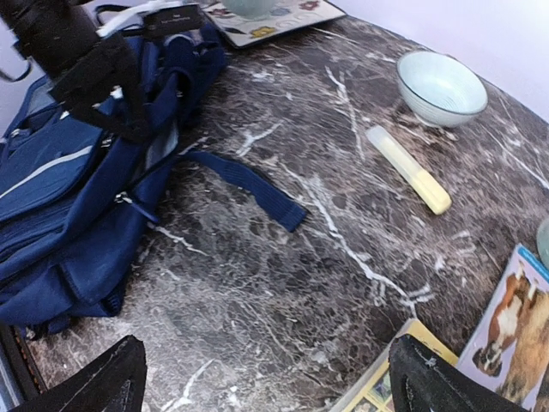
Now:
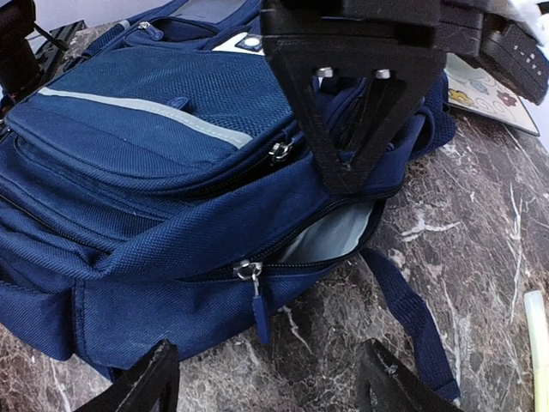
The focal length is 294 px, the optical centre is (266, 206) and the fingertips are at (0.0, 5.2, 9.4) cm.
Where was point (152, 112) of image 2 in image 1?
[49, 167]
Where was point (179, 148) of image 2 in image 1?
[67, 171]
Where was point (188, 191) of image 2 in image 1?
[77, 184]
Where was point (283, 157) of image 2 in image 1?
[110, 143]
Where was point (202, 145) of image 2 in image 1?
[75, 163]
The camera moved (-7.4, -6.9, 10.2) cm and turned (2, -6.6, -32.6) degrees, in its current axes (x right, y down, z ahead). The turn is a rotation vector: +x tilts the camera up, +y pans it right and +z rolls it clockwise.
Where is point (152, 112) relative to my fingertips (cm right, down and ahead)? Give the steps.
Match in image 1: (49, 167)
Lens distortion: too large to triangulate
Depth ≈ 14.5 cm
Right of the camera ≈ -6.2 cm
Down from the camera ≈ -5.0 cm
Offset = (right, down, depth) − fingertips = (-6.2, -5.0, 14.5) − (0.0, 5.2, 9.4) = (-6.2, -10.2, 5.1) cm
Between the fingers? no
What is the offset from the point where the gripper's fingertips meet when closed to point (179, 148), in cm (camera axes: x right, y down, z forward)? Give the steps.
Match in image 1: (67, 171)
Lens distortion: too large to triangulate
Depth ≈ 12.5 cm
Right of the camera ≈ -3.9 cm
Down from the camera ≈ -2.6 cm
Offset = (right, down, depth) − fingertips = (-3.9, -2.6, 12.5) − (0.0, 5.2, 9.4) = (-3.9, -7.8, 3.1) cm
Between the fingers? no
